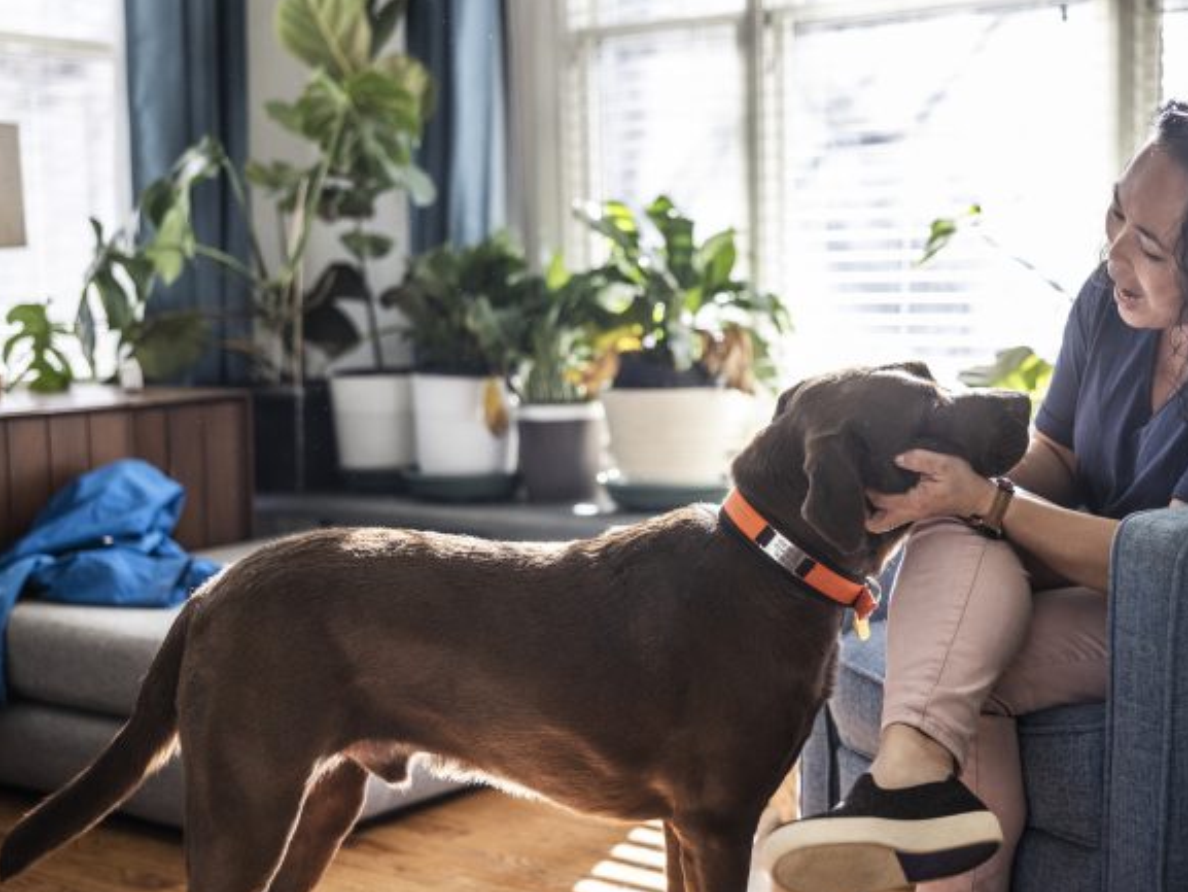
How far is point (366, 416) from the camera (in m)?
4.188
